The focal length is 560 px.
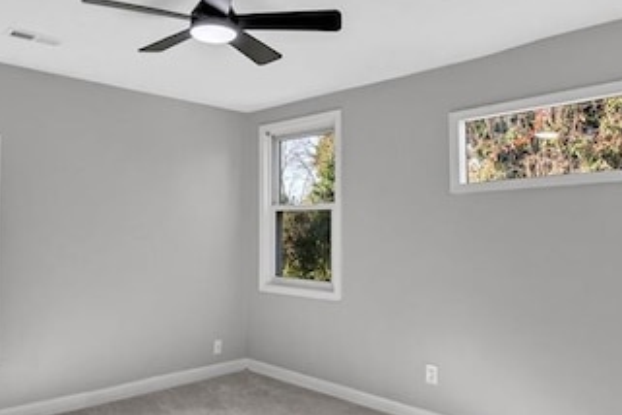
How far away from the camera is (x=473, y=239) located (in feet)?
12.5

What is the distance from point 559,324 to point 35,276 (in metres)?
3.39

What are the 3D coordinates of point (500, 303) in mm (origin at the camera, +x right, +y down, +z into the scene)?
(1169, 615, 3664)

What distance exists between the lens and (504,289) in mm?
3653

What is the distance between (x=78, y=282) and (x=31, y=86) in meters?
1.45

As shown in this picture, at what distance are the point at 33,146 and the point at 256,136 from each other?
6.79 ft

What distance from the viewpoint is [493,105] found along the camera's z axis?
147 inches

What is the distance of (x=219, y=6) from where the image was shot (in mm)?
2386

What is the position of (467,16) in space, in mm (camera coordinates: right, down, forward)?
(809, -1007, 3137)

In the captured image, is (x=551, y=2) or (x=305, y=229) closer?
(x=551, y=2)

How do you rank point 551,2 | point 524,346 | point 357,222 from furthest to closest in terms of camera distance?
point 357,222 > point 524,346 > point 551,2

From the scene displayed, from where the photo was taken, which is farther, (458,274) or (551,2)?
(458,274)

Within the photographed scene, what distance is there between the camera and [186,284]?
4739mm

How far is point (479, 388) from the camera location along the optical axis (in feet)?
12.2

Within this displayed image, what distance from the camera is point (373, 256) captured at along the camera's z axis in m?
4.34

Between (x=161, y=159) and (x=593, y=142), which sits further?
(x=161, y=159)

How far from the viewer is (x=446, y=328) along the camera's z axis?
3.91 metres

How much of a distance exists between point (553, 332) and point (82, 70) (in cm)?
352

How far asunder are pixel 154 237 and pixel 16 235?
1.15 metres

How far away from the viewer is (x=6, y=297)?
354 centimetres

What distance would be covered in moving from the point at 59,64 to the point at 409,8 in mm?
2347

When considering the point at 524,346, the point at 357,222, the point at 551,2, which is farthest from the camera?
the point at 357,222

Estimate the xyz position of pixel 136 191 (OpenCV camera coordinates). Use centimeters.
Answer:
(-143, -13, 438)
